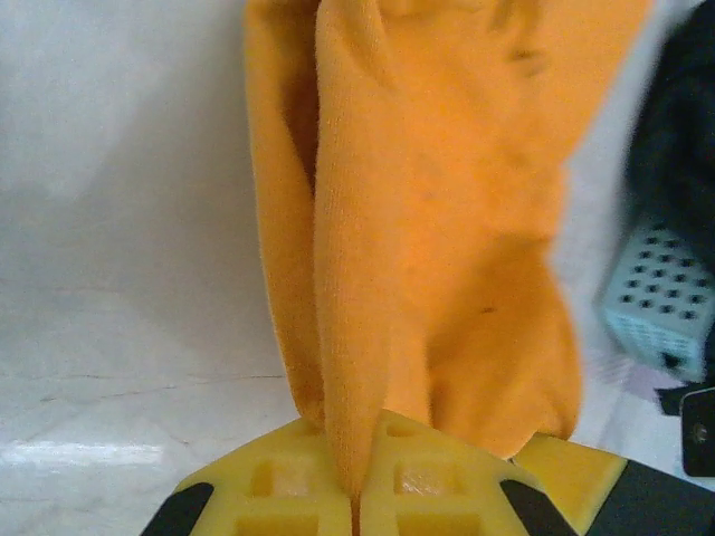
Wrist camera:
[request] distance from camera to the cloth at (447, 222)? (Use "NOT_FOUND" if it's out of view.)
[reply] 209 mm
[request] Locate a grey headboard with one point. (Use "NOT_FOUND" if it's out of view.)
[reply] NOT_FOUND
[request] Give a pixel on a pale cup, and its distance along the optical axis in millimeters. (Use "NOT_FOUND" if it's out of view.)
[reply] NOT_FOUND
